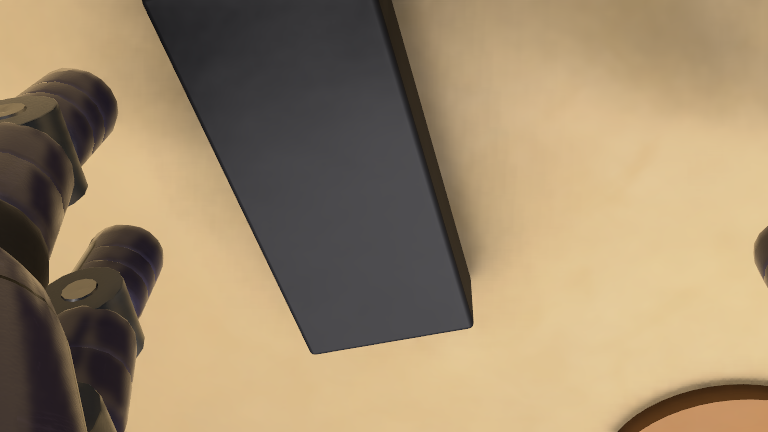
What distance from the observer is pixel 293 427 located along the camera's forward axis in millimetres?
284

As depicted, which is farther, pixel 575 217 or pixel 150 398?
pixel 150 398

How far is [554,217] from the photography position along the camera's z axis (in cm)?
21.5

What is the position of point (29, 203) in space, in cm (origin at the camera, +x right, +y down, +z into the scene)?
(-5.6, -0.2, 9.8)

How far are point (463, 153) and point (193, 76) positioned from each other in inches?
3.48

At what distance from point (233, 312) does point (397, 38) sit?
13.4 centimetres

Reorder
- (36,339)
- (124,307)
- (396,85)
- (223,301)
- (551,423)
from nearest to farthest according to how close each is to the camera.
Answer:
1. (36,339)
2. (124,307)
3. (396,85)
4. (223,301)
5. (551,423)

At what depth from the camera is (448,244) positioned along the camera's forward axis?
192 mm

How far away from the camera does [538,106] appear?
0.194m

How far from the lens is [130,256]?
159mm

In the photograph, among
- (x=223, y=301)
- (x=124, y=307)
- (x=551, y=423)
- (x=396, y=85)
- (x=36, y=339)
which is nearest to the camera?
(x=36, y=339)

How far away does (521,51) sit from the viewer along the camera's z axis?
0.186 m

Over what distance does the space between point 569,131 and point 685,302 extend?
0.281 feet

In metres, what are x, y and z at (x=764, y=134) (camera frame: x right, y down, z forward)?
(0.120, -0.026, 0.193)

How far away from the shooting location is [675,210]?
21.0 centimetres

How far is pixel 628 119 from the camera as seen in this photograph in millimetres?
194

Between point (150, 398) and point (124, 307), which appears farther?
point (150, 398)

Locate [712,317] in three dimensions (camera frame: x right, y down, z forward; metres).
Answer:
(0.124, 0.038, 0.232)

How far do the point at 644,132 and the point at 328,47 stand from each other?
10.5cm

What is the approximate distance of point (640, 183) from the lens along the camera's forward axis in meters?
0.205

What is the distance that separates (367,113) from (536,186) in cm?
7.1

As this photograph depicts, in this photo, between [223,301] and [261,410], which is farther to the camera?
[261,410]

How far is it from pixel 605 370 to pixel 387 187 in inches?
5.25
